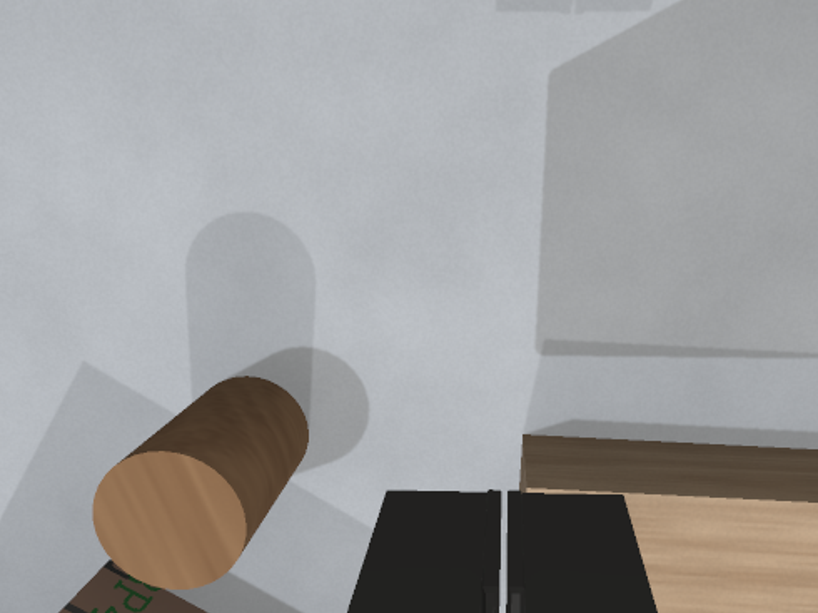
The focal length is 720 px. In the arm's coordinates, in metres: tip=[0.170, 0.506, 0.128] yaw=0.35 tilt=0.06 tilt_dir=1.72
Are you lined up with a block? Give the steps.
Block: pixel (752, 542)
Where the gripper would land: (502, 346)
Offset right in the image ~ 0.050 m
Offset up in the image ~ -0.032 m
Image right, in the arm's axes = (cos(yaw), sin(yaw)) = (cos(0.35), sin(0.35)) = (0.939, 0.343)
Image up, in the arm's axes = (-sin(yaw), cos(yaw)) = (-0.343, 0.939)
Move = offset right * image right + offset up * image up = 0.050 * (0.939, 0.343) + (-0.032) * (-0.343, 0.939) = (0.058, -0.013) m
New position = tip + move = (0.170, 0.506) + (0.058, -0.013) = (0.228, 0.493) m
Length of the move = sqrt(0.058**2 + (-0.013)**2) = 0.059 m
Lined up (within 0.02 m)? 0.059 >= 0.02, so no
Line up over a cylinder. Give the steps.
Cylinder: pixel (201, 485)
Where the gripper would land: (502, 346)
Offset right in the image ~ -0.053 m
Offset up in the image ~ -0.014 m
Image right, in the arm's axes = (cos(yaw), sin(yaw)) = (cos(0.35), sin(0.35)) = (0.939, 0.343)
Image up, in the arm's axes = (-sin(yaw), cos(yaw)) = (-0.343, 0.939)
Move = offset right * image right + offset up * image up = -0.053 * (0.939, 0.343) + (-0.014) * (-0.343, 0.939) = (-0.045, -0.031) m
New position = tip + move = (0.170, 0.506) + (-0.045, -0.031) = (0.125, 0.475) m
Length of the move = sqrt((-0.045)**2 + (-0.031)**2) = 0.055 m
Lined up to begin with (within 0.02 m)? 0.055 >= 0.02, so no
